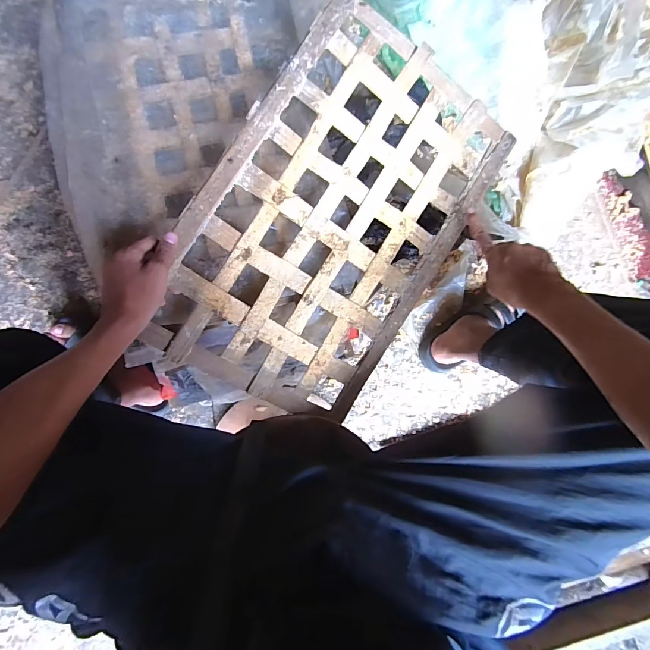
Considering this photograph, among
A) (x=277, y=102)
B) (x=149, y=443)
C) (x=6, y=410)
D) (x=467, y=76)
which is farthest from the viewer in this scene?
(x=467, y=76)

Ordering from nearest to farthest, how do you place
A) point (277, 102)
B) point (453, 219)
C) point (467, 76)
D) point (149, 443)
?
point (149, 443) → point (277, 102) → point (453, 219) → point (467, 76)

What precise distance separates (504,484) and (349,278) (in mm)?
309

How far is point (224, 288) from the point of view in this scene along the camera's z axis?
1.563 feet

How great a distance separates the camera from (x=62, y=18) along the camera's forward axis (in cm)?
49.2

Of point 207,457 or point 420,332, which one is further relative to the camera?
point 420,332

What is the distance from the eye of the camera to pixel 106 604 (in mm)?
310

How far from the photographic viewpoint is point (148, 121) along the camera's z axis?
0.509m

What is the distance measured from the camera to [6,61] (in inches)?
28.23

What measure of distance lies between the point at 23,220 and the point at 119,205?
43.3 centimetres

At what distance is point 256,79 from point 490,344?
55.5 cm

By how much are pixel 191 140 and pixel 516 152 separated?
59.2cm

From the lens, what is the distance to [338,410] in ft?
1.810

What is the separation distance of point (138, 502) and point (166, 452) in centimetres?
4.8

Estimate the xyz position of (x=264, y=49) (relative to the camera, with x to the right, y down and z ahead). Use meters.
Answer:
(-0.092, -0.419, 0.548)

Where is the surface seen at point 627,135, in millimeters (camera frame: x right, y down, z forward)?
(511, -322, 642)

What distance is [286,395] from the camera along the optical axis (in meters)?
0.521

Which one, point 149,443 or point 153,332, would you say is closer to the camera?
point 149,443

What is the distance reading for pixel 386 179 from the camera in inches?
20.66

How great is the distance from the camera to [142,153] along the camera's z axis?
19.85 inches

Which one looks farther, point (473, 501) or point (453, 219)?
point (453, 219)

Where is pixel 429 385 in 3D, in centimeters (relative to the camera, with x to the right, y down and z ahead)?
(22.0, 12.6, 80.8)

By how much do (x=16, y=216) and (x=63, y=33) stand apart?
0.406 m
